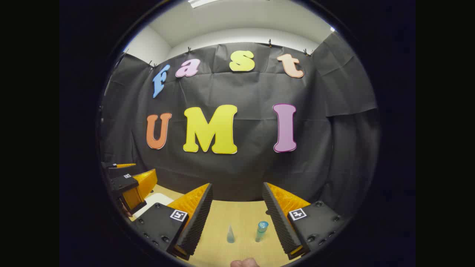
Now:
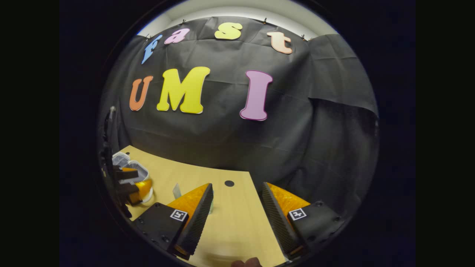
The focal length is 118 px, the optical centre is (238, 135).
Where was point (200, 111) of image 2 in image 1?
[234, 151]
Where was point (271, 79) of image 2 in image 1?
[294, 109]
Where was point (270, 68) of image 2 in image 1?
[291, 97]
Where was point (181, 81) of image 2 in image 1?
[207, 120]
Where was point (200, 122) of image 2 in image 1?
[235, 161]
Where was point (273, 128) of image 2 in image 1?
[301, 154]
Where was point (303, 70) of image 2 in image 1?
[316, 91]
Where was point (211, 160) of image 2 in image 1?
[248, 194]
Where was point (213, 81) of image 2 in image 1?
[242, 119]
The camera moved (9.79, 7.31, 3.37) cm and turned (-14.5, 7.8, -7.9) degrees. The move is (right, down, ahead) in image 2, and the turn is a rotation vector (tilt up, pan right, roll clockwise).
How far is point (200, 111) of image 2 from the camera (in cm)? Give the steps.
Same point in image 1: (234, 151)
Lens distortion: too large to triangulate
Depth by eye ≈ 65.1 cm
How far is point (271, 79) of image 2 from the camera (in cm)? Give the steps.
Same point in image 1: (294, 109)
Lens distortion: too large to triangulate
Depth by eye ≈ 64.1 cm
